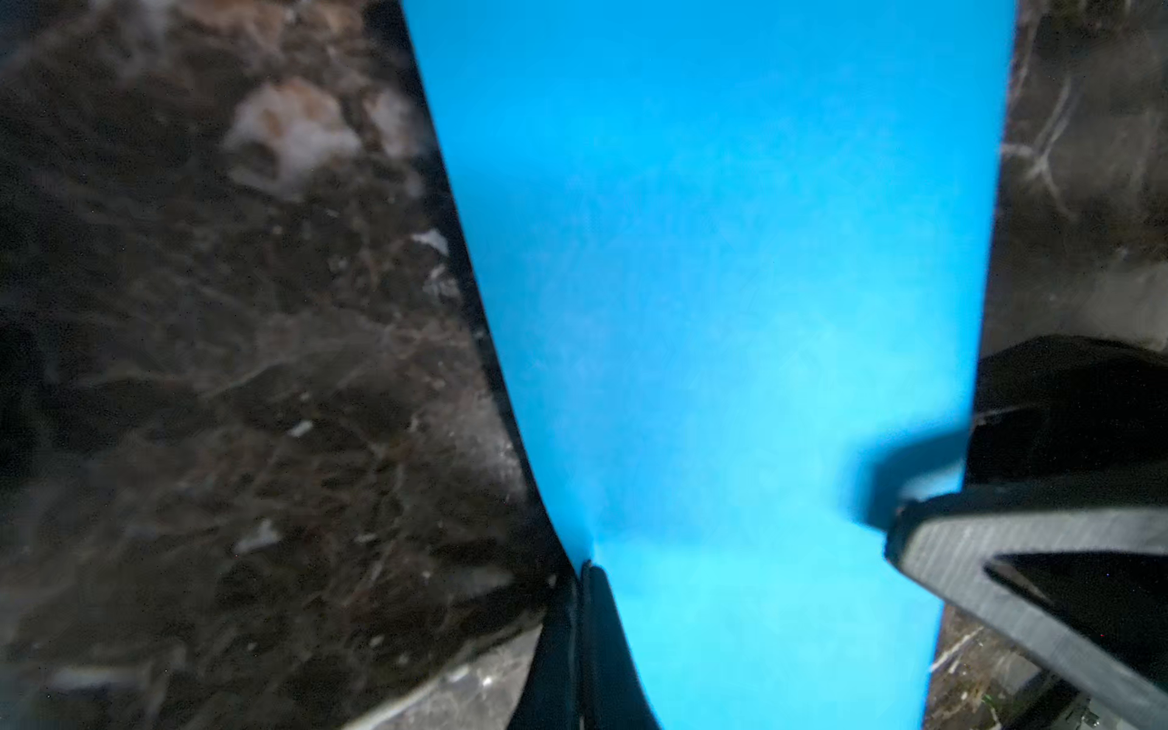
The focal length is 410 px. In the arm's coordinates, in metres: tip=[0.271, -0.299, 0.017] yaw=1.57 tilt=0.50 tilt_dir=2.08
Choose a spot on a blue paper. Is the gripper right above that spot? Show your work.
Blue paper: pixel (724, 171)
Where the gripper would land: (571, 581)
Error right in the picture ~ 0.017 m
Error up in the picture ~ 0.082 m
Picture right, in the arm's axes = (cos(yaw), sin(yaw)) = (cos(1.57), sin(1.57)) = (0.001, 1.000)
Picture up, in the arm's axes = (-sin(yaw), cos(yaw)) = (-1.000, 0.001)
Move = error right * picture right + error up * picture up = 0.017 * (0.001, 1.000) + 0.082 * (-1.000, 0.001) = (-0.082, 0.017) m
New position = tip + move = (0.271, -0.299) + (-0.082, 0.017) = (0.189, -0.282) m
Length of the move = sqrt((-0.082)**2 + 0.017**2) = 0.084 m
Lined up (within 0.02 m)? 0.084 >= 0.02, so no
